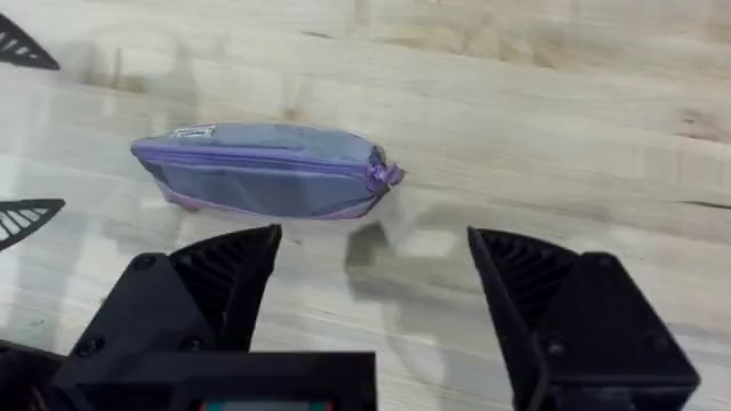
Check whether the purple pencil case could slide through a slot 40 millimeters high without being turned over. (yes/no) no
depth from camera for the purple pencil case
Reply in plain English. Approximately 352 millimeters.
